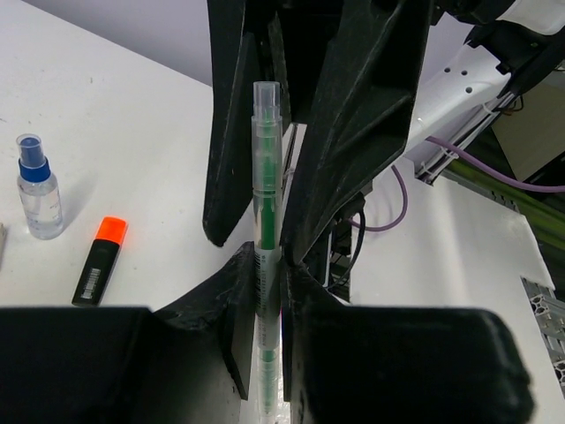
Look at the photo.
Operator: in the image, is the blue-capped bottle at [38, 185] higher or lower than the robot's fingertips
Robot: higher
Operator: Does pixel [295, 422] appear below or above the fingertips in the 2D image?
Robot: below
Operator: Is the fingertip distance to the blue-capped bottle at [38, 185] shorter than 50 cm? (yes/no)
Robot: yes
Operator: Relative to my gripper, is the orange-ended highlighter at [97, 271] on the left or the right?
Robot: left
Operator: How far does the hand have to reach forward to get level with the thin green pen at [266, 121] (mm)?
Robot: 9 mm
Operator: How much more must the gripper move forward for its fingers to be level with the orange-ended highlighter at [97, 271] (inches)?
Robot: 3.9 in
